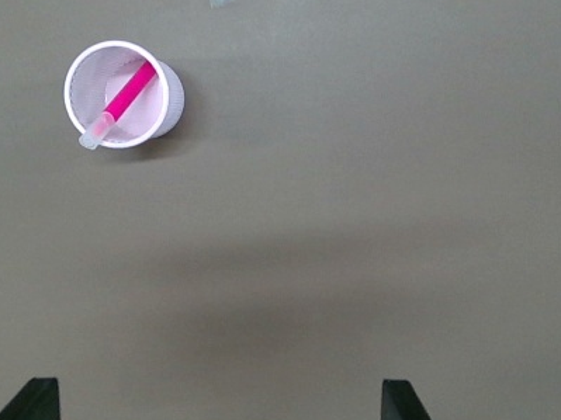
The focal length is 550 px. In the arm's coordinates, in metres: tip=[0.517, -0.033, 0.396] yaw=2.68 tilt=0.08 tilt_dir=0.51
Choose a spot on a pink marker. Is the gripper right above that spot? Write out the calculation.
Pink marker: pixel (92, 138)
Where the gripper would land: (266, 184)
Error right in the picture ≈ -0.140 m
Error up in the picture ≈ 0.058 m
Picture right, in the arm's axes = (cos(yaw), sin(yaw)) = (cos(2.68), sin(2.68)) = (-0.895, 0.445)
Picture up, in the arm's axes = (-sin(yaw), cos(yaw)) = (-0.445, -0.895)
Move = error right × picture right + error up × picture up = -0.140 × (-0.895, 0.445) + 0.058 × (-0.445, -0.895) = (0.099, -0.114) m
New position = tip + move = (0.517, -0.033) + (0.099, -0.114) = (0.616, -0.147) m
Distance to move = √(0.099² + (-0.114)²) = 0.151 m
Lined up (within 0.02 m)? 0.151 ≥ 0.02, so no
